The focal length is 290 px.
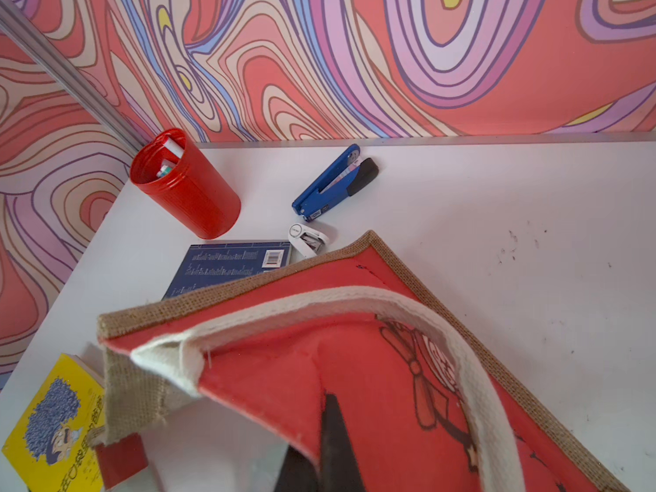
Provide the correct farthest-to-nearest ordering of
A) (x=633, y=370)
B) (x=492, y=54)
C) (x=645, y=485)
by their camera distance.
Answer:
1. (x=492, y=54)
2. (x=633, y=370)
3. (x=645, y=485)

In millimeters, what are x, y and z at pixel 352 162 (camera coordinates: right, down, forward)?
(43, -139, 524)

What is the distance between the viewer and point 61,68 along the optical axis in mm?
606

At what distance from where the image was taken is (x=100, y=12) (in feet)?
1.665

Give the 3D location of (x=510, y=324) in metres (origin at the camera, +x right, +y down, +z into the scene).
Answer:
(0.220, 0.088, 0.359)

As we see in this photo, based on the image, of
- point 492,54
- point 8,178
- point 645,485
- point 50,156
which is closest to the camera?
point 645,485

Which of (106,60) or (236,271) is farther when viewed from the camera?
(106,60)

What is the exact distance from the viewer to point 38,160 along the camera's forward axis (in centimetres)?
59.6

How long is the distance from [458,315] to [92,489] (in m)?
0.507

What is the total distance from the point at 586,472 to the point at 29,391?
2.519ft

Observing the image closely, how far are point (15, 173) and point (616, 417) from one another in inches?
38.83

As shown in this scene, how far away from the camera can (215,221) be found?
52.8cm

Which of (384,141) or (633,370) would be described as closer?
(633,370)

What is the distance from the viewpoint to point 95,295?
1.859 ft

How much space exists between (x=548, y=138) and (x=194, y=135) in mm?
719

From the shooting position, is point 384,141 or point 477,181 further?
point 384,141

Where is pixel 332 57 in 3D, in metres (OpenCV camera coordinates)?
(0.007, -0.285, 0.475)

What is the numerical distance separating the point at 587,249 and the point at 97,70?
0.920m

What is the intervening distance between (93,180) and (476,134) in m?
0.844

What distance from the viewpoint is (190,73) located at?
56.7 centimetres

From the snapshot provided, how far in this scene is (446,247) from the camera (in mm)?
423

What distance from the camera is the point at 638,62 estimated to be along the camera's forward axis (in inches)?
14.78

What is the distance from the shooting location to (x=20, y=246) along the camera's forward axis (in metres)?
0.584
